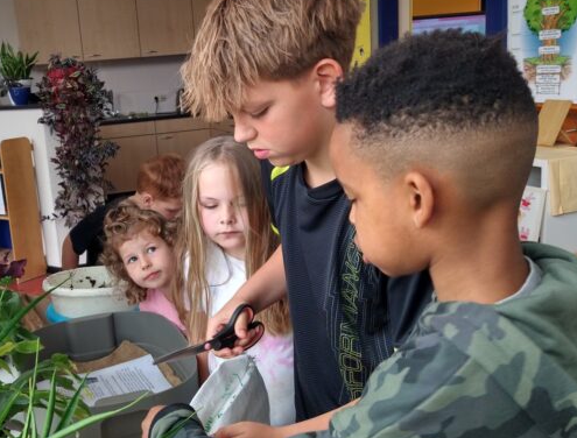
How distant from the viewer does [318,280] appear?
1089 millimetres

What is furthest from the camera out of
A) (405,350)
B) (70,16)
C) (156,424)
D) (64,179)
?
(70,16)

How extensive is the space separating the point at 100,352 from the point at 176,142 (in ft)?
18.7

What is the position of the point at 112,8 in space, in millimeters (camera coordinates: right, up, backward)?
(-1795, 2146, -6833)

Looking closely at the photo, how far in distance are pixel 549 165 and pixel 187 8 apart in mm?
4978

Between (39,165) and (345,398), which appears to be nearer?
(345,398)

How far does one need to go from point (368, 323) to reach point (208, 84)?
43 centimetres

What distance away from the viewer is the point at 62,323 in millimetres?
1163

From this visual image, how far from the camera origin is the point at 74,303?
4.63 feet

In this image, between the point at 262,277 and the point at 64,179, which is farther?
the point at 64,179

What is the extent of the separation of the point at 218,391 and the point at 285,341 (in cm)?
51

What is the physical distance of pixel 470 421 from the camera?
54cm

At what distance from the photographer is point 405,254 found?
0.64m

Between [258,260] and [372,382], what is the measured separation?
37.4 inches

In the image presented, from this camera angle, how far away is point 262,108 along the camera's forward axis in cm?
100

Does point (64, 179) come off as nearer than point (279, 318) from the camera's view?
No

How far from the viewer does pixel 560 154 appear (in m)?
3.37

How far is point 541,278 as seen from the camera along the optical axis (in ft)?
2.04

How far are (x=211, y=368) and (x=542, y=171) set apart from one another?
96.3 inches

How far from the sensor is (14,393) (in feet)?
2.36

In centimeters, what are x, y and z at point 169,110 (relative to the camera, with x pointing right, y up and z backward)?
(-132, 121, -747)

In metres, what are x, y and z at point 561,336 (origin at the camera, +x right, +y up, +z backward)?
(0.22, -0.09, -0.54)

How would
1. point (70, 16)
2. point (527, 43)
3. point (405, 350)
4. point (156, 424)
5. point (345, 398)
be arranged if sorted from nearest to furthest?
point (405, 350) → point (156, 424) → point (345, 398) → point (527, 43) → point (70, 16)
